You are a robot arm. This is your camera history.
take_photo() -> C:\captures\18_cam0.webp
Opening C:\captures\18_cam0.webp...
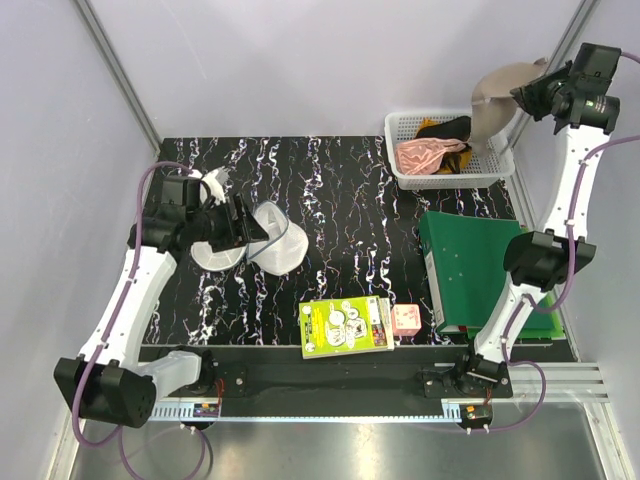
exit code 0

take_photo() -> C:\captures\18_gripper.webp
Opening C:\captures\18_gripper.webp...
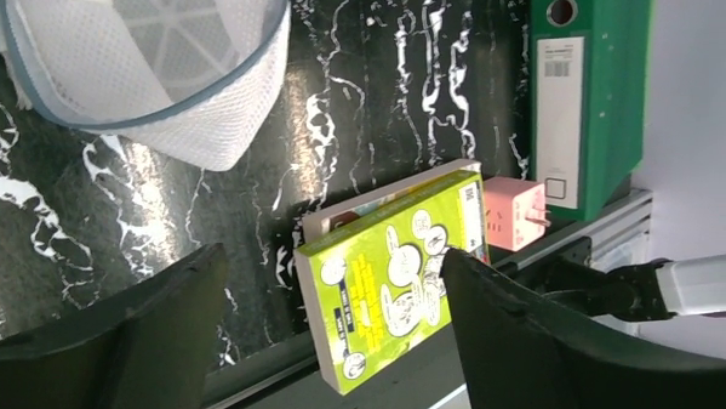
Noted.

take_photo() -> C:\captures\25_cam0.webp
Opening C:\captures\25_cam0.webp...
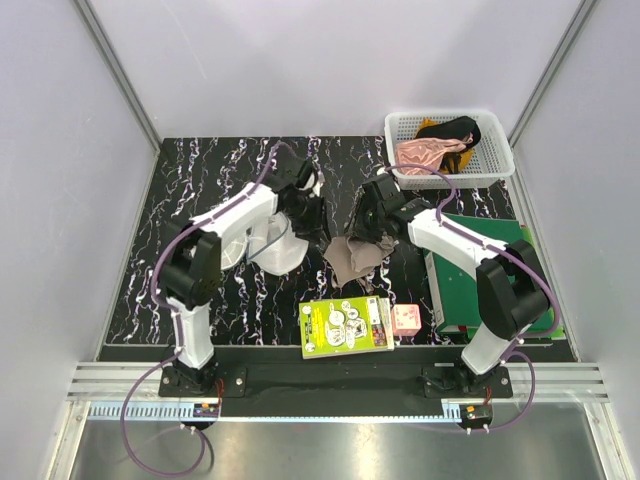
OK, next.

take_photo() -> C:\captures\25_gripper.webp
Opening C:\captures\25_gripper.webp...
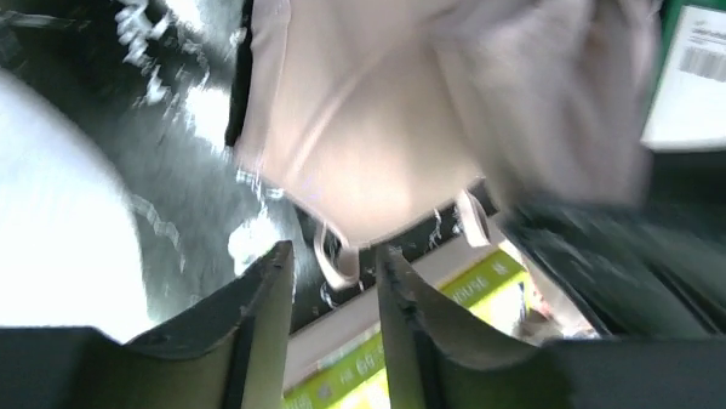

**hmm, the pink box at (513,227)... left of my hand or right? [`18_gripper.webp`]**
right

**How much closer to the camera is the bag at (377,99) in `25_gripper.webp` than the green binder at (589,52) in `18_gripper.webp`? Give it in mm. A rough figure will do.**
264 mm

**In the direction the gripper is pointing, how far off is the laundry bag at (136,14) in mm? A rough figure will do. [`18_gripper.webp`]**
194 mm

